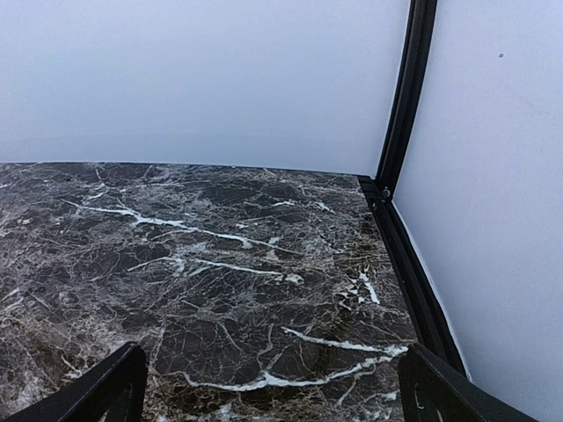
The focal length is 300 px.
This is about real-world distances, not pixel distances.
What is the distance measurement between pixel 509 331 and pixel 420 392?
0.189m

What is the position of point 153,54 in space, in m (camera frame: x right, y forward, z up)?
(-0.178, 0.383, 0.233)

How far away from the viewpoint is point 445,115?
322 millimetres

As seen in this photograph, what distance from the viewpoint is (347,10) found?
1.141 ft

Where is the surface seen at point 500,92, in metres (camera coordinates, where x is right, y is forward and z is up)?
(0.218, 0.216, 0.114)

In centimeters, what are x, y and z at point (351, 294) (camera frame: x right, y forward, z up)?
(7.1, 26.2, -7.5)

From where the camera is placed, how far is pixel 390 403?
174 mm

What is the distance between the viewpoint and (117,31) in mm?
357

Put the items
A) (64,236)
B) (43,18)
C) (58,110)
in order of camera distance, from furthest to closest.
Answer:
(58,110)
(43,18)
(64,236)

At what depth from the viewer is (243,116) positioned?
0.442 m

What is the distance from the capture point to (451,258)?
0.293m

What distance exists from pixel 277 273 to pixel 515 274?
8.49 inches

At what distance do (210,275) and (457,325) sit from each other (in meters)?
0.257

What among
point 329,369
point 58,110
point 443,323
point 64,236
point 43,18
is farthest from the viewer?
point 58,110

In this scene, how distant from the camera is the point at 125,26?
13.96 inches

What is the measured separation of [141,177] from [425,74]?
0.441m

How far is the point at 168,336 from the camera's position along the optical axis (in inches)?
8.39

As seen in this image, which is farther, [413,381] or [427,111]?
[427,111]

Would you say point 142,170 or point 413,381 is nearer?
point 413,381

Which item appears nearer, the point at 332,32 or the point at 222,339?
the point at 222,339

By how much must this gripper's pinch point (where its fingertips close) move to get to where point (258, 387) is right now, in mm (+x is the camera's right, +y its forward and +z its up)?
(-11, 92, -70)

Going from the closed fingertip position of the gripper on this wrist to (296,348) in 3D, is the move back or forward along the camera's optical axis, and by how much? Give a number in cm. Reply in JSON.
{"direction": "forward", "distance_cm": 12.1}

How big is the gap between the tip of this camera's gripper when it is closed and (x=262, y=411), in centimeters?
11.2

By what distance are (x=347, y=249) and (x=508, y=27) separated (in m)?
0.289

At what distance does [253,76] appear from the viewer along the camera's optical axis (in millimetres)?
406

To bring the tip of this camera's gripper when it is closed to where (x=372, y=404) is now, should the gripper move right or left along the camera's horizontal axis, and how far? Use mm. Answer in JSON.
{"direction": "right", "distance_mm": 70}

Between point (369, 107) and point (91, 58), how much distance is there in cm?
45.0
